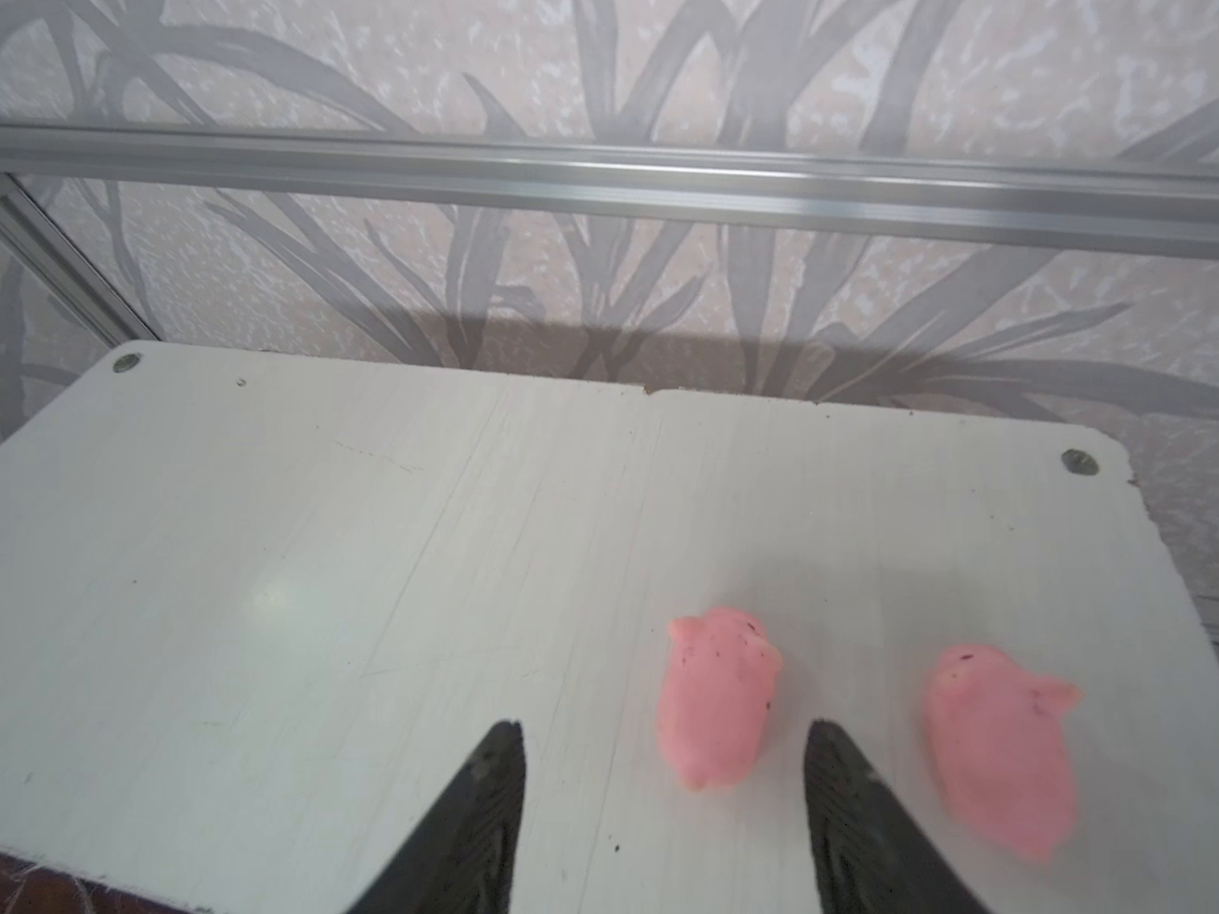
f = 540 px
Width-wise, the pink pig seen at x=723, y=661 comes in at 1.2in.
